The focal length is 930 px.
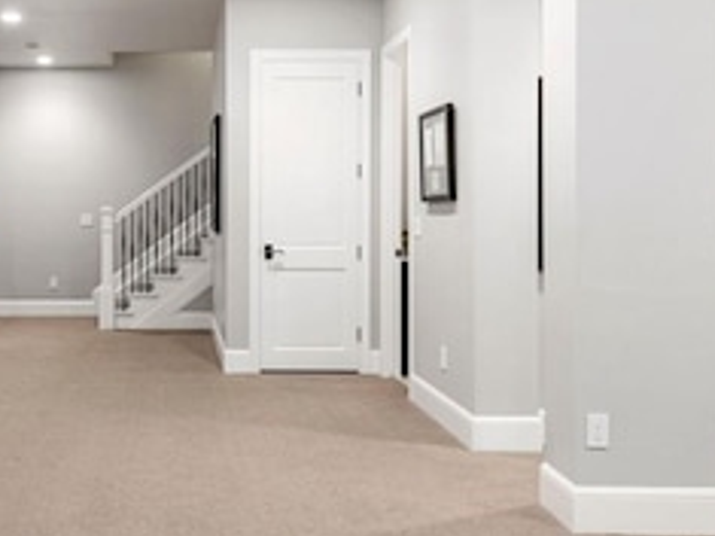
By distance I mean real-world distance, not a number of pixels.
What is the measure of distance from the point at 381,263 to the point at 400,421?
164 cm

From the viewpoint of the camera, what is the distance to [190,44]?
8974 millimetres

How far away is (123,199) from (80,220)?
1.83ft

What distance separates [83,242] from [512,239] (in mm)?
6710

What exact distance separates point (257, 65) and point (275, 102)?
302 mm

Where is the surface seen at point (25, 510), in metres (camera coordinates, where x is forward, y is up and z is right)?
(3.56, -0.96, -1.32)

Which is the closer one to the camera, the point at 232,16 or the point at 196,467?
the point at 196,467

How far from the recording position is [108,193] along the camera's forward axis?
10.3 m

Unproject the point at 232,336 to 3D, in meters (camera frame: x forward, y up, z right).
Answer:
(6.89, -0.50, -0.95)

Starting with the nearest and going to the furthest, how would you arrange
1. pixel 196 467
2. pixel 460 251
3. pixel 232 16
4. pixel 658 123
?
1. pixel 658 123
2. pixel 196 467
3. pixel 460 251
4. pixel 232 16

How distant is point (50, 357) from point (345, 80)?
3.22 meters

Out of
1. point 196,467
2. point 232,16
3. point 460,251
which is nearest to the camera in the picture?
point 196,467

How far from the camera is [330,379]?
6.71 m

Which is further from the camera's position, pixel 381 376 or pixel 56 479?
pixel 381 376

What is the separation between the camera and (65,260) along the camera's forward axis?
33.9ft

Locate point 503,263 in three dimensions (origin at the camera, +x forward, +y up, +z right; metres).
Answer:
(4.91, 0.04, 0.69)

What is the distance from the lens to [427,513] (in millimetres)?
3880

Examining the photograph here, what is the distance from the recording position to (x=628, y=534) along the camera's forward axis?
12.2 ft

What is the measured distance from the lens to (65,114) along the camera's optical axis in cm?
1021

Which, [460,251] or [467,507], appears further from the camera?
[460,251]

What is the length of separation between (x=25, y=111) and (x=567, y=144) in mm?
8036

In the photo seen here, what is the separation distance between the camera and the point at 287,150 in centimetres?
677

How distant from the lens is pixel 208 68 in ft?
34.8
